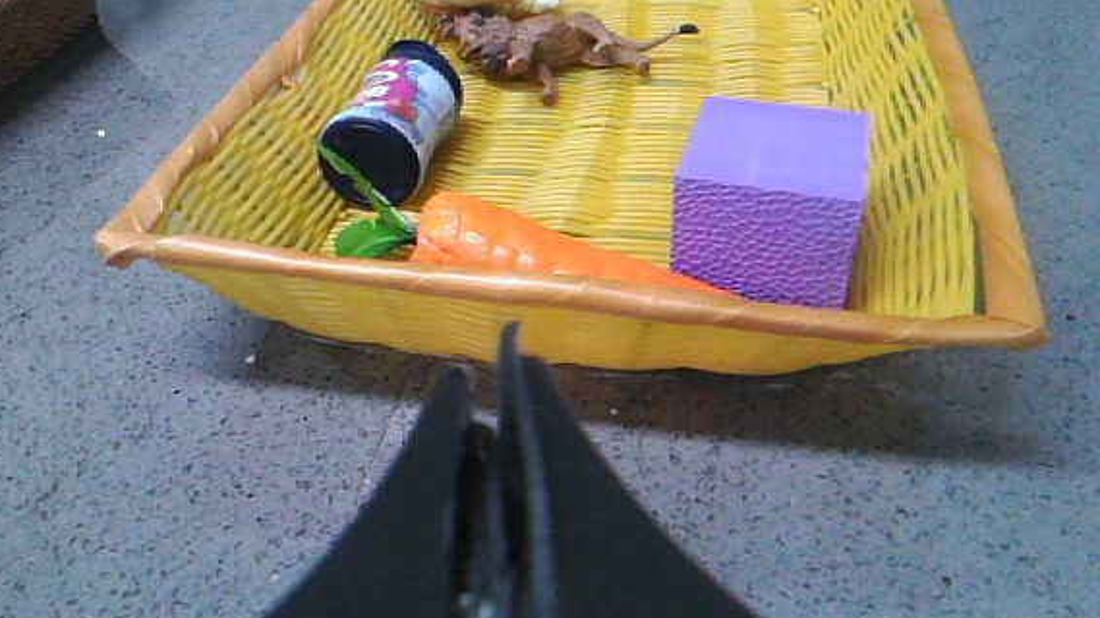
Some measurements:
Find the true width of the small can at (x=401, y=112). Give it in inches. Approximately 1.7 in
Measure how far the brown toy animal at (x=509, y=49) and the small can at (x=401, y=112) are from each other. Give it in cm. Approximately 10.8 cm
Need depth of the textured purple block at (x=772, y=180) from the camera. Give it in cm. Approximately 31.5 cm
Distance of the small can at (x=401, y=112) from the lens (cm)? Approximately 40.8 cm
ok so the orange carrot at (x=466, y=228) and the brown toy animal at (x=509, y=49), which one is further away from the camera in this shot The brown toy animal
